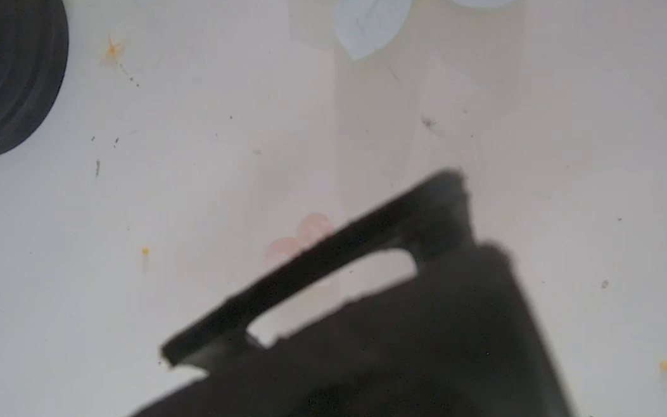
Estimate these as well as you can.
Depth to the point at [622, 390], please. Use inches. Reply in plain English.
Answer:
Seen from the camera, the point at [622, 390] lies at a depth of 6.6 in.
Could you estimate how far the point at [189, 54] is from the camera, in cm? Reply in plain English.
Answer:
The camera sees the point at [189, 54] at a depth of 23.6 cm.
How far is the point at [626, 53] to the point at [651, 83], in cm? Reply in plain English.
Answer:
The Euclidean distance from the point at [626, 53] to the point at [651, 83] measures 1.6 cm.
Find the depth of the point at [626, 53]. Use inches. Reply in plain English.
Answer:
The camera sees the point at [626, 53] at a depth of 7.5 in.
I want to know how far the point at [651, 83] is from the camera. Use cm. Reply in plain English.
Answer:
In camera coordinates, the point at [651, 83] has a depth of 18.6 cm.
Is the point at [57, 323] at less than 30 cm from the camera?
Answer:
Yes.
